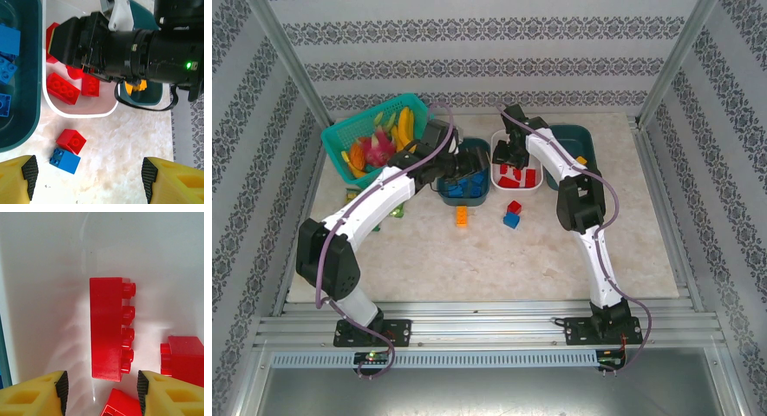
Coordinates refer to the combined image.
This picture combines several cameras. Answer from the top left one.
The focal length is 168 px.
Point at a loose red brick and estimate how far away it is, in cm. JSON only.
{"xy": [71, 141], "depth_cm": 29.0}
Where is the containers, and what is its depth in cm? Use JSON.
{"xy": [83, 114], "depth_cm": 28.2}
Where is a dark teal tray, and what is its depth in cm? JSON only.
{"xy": [38, 64], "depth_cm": 23.1}
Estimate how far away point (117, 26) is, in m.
0.207
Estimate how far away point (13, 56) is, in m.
0.250
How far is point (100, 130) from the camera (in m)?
0.386
